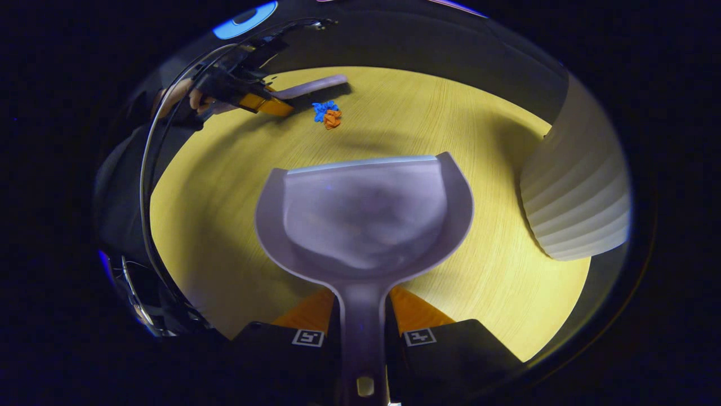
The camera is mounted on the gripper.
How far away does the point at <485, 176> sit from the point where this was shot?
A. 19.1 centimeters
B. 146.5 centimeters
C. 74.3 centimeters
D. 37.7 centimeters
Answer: A. 19.1 centimeters
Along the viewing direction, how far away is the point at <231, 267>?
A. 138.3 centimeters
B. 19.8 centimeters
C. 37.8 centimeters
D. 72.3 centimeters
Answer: B. 19.8 centimeters
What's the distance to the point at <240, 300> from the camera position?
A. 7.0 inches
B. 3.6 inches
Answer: A. 7.0 inches
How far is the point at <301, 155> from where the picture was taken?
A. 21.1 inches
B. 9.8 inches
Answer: B. 9.8 inches
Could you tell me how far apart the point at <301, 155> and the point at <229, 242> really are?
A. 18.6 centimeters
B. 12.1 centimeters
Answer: A. 18.6 centimeters
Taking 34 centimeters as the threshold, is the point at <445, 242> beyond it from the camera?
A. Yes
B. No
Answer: B. No
